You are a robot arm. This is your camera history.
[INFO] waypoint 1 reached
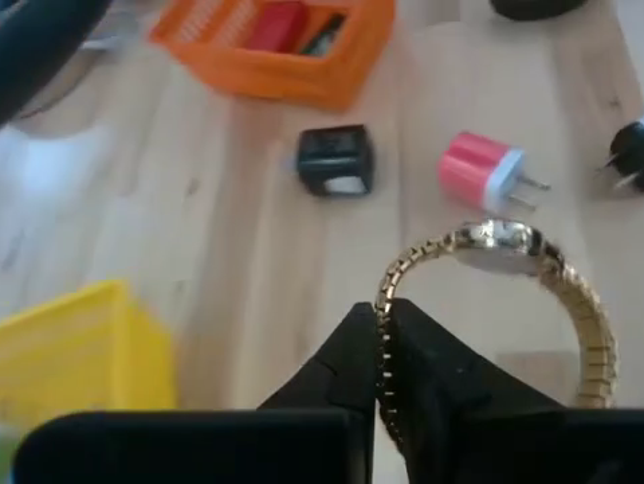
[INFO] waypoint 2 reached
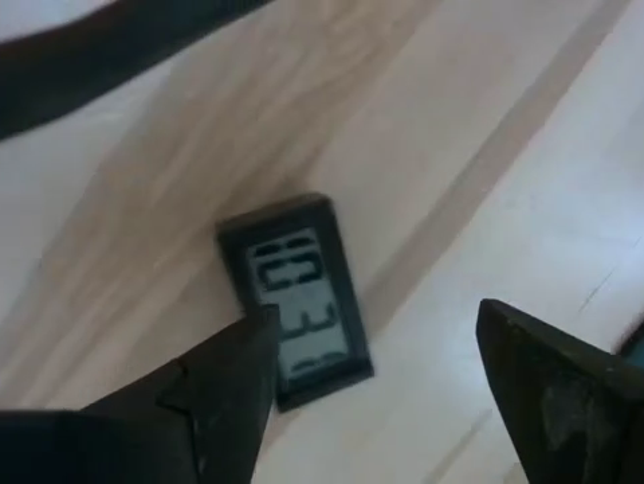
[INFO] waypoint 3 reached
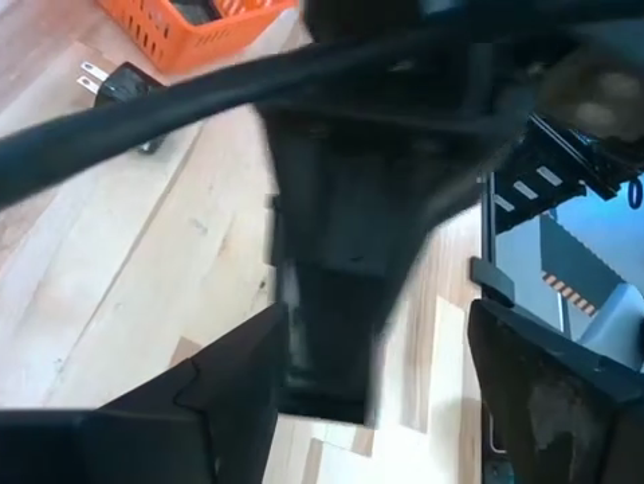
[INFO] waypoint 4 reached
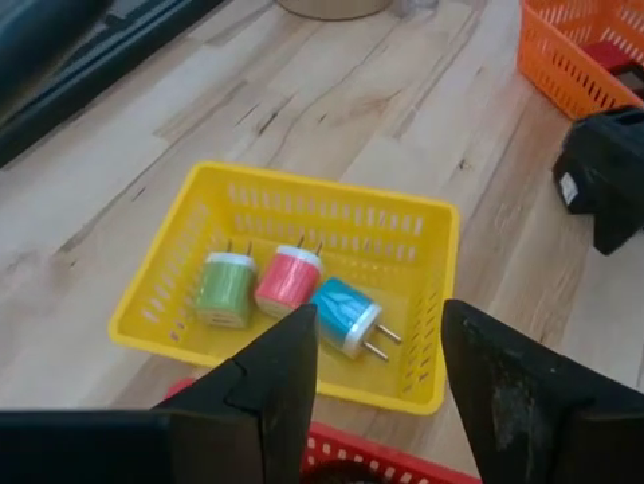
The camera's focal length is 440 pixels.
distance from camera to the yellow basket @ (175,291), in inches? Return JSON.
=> {"value_in": 9.4}
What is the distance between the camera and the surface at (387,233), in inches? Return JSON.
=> {"value_in": 10.1}
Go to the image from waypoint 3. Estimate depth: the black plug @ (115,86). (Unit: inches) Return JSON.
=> {"value_in": 9.5}
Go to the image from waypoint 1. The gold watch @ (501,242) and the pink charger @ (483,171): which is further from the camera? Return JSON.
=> {"value": "pink charger"}
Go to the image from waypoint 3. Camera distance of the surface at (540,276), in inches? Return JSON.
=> {"value_in": 82.4}
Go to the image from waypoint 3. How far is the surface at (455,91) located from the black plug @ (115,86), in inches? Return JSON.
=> {"value_in": 8.5}
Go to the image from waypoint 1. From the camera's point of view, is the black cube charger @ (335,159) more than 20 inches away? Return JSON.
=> {"value": false}
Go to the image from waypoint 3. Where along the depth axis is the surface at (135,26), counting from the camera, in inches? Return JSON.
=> {"value_in": 11.2}
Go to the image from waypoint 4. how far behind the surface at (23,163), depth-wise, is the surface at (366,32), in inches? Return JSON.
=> {"value_in": 3.2}
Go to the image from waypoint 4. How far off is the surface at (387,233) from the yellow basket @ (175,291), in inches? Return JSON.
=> {"value_in": 4.9}
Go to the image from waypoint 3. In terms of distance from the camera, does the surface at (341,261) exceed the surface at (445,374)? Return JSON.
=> {"value": false}
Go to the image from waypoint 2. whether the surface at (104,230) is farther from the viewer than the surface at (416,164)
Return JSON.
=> {"value": false}
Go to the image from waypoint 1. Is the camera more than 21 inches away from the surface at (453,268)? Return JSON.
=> {"value": false}
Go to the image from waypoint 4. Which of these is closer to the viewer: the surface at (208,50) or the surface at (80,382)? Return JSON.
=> {"value": "surface at (80,382)"}
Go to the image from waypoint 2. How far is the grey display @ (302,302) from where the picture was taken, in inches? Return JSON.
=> {"value_in": 5.2}
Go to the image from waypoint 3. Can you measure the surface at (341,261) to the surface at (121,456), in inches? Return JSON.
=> {"value_in": 2.9}
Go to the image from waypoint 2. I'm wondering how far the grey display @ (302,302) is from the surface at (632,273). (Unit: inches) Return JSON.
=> {"value_in": 6.2}
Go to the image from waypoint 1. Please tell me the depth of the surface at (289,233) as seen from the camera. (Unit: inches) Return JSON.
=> {"value_in": 10.4}
